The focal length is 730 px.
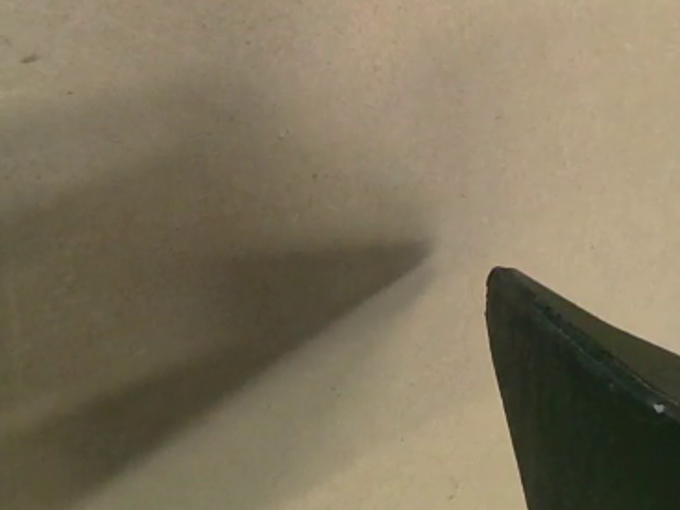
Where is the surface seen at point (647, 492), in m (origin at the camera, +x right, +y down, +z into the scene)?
(0.035, 0.027, 0.085)

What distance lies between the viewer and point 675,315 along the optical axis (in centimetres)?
26.7

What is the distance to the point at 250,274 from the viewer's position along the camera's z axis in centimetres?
15.1

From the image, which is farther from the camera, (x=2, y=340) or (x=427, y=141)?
(x=427, y=141)

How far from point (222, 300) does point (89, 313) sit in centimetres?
2.8

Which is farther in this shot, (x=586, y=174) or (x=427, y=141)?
(x=586, y=174)

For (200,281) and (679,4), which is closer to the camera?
(200,281)

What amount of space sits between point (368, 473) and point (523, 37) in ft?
0.394

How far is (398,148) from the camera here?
6.33 inches

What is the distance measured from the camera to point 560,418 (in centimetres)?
11.2

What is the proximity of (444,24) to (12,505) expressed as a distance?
5.14 inches

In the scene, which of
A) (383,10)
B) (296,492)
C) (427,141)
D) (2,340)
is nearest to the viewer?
(2,340)

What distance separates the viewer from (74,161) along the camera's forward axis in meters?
0.120

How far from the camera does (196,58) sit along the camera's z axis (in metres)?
0.125

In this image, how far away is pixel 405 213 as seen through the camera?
17.0 centimetres

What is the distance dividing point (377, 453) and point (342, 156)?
8.8 cm

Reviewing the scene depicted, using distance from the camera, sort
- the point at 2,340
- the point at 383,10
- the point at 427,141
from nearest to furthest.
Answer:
the point at 2,340 < the point at 383,10 < the point at 427,141

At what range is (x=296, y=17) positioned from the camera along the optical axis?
0.437ft

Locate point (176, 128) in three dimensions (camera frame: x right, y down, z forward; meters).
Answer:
(-0.030, -0.023, 0.128)

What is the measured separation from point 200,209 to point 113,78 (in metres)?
0.031

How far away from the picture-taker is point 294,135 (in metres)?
0.144

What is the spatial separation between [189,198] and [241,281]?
23 millimetres

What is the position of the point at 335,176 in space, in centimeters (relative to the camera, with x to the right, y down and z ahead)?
(-0.1, -1.7, 15.4)
